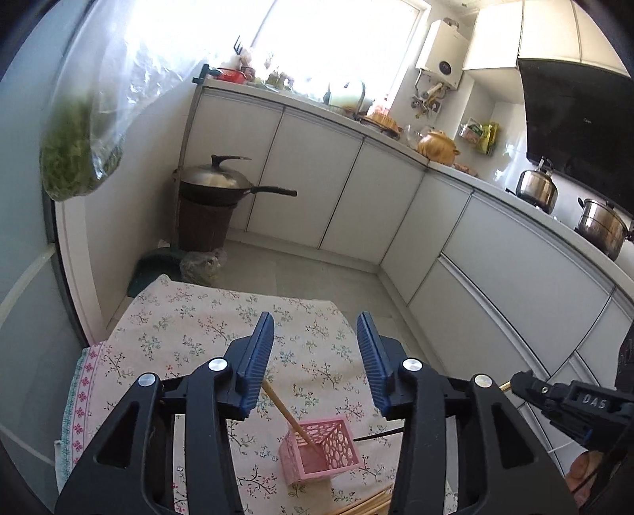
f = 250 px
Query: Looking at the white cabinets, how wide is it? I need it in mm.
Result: 392 mm.
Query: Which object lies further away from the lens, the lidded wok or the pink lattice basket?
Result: The lidded wok.
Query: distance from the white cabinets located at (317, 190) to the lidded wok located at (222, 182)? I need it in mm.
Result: 501 mm.
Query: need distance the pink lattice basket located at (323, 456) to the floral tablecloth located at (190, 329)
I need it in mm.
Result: 318 mm.
